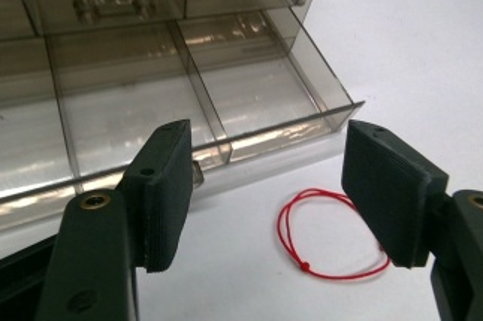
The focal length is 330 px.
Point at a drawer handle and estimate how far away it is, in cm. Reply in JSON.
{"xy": [96, 8], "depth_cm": 14.6}
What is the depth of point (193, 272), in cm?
14.5
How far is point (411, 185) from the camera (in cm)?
7.7
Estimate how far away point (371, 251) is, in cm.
16.6
